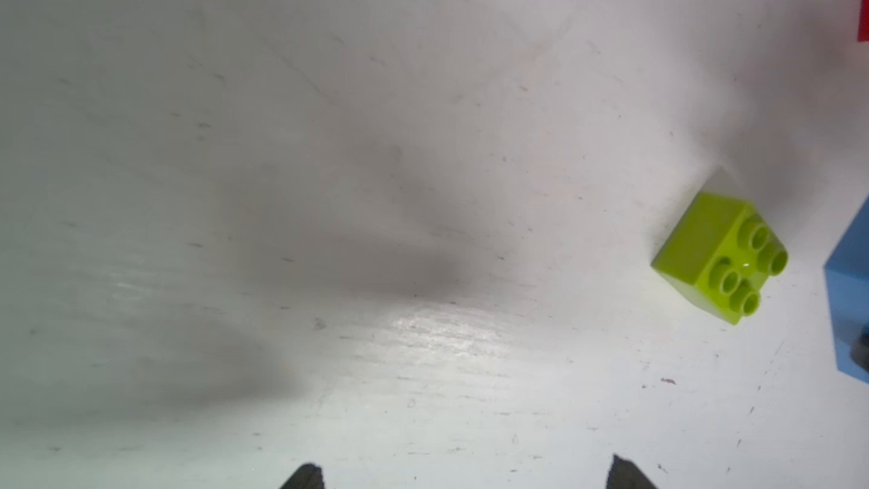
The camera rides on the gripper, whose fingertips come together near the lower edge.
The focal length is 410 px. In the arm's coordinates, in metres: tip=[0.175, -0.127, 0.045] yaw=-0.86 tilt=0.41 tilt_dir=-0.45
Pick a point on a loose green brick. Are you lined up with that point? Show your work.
Loose green brick: at (717, 258)
Where the gripper would land: (424, 385)
Gap right in the picture ≈ 0.097 m
Gap up in the picture ≈ 0.034 m
Picture right, in the arm's axes = (cos(yaw), sin(yaw)) = (cos(-0.86), sin(-0.86)) = (0.652, -0.758)
Picture up, in the arm's axes = (-sin(yaw), cos(yaw)) = (0.758, 0.652)
Move = gap right × picture right + gap up × picture up = 0.097 × (0.652, -0.758) + 0.034 × (0.758, 0.652) = (0.089, -0.051) m
Target = tip + move = (0.175, -0.127) + (0.089, -0.051) = (0.264, -0.178) m
Length of the move = √(0.089² + (-0.051)²) = 0.103 m
Lined up (within 0.02 m)? 0.103 ≥ 0.02, so no
